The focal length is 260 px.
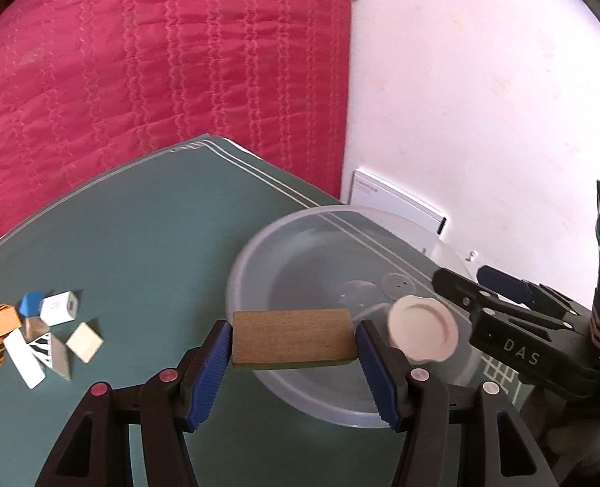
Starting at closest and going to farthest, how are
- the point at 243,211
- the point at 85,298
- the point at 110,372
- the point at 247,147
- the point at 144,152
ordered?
the point at 110,372
the point at 85,298
the point at 243,211
the point at 144,152
the point at 247,147

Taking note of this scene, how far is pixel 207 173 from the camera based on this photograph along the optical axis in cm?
41.6

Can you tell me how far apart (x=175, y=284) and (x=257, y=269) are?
0.302ft

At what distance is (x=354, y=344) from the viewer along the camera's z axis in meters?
0.11

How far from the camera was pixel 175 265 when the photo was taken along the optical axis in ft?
0.84

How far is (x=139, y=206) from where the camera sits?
343 millimetres

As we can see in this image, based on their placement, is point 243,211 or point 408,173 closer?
point 243,211

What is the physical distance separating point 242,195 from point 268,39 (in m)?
0.51

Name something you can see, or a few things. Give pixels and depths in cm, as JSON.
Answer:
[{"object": "quilted crimson bedspread", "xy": [149, 62], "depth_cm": 39.0}, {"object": "flat brown wooden block", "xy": [293, 338], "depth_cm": 10.8}]

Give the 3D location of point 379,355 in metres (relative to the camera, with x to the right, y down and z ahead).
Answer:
(0.029, 0.040, 0.083)

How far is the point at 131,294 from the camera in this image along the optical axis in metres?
0.22

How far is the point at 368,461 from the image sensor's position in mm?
124

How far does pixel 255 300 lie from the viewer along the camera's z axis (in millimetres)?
208

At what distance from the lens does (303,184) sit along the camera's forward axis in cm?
38.9

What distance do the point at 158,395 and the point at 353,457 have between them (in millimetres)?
146

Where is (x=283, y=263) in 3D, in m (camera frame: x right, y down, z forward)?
(-0.017, 0.020, 0.252)

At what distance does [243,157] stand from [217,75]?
27.7cm

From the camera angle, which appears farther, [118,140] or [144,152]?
[144,152]
